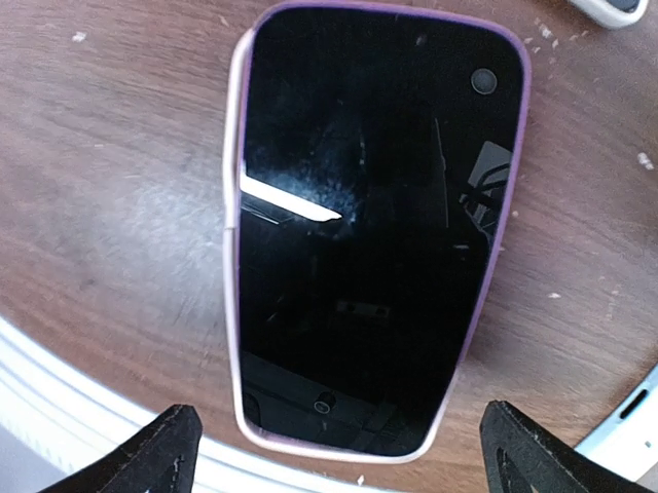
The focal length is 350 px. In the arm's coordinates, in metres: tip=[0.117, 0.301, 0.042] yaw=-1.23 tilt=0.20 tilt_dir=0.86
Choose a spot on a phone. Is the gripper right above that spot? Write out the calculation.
Phone: pixel (375, 117)
Spot straight below the gripper: (344, 396)
Error right in the picture ≈ 0.009 m
Error up in the picture ≈ 0.086 m
Picture right, in the arm's axes = (cos(yaw), sin(yaw)) = (cos(-1.23), sin(-1.23)) = (0.334, -0.942)
Picture up, in the arm's axes = (-sin(yaw), cos(yaw)) = (0.942, 0.334)
Move = error right · picture right + error up · picture up = 0.009 · (0.334, -0.942) + 0.086 · (0.942, 0.334) = (0.084, 0.020) m
Goal = tip + move = (0.117, 0.301) + (0.084, 0.020) = (0.201, 0.321) m
Distance to move = √(0.084² + 0.020²) = 0.086 m
Lined up (within 0.02 m)? 0.086 ≥ 0.02, so no
